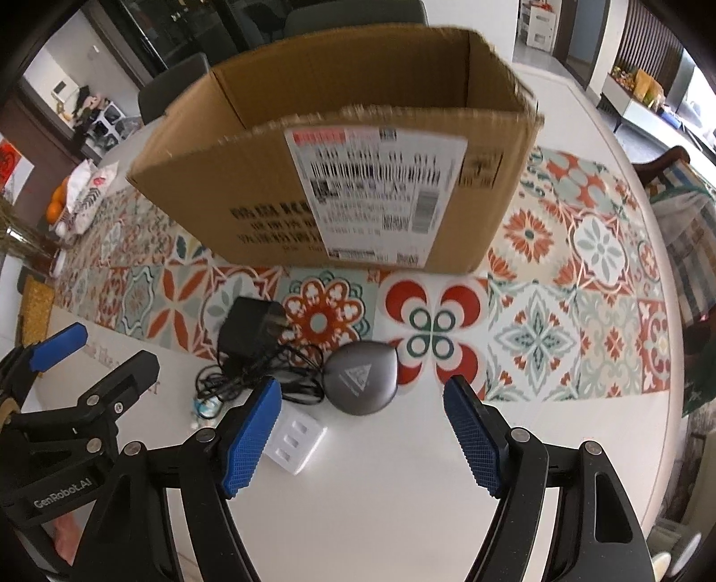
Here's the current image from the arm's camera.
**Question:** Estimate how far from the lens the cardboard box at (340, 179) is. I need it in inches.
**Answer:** Estimated at 4.8 in.

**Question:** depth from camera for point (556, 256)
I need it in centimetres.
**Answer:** Point (556, 256) sits about 20.7 cm away.

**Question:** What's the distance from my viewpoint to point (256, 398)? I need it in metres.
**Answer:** 0.097 m or so.

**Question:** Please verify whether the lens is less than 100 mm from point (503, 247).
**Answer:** nope

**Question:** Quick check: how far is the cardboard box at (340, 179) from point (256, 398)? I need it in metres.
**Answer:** approx 0.104 m

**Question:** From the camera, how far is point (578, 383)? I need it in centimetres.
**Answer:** It's about 17.4 cm away.

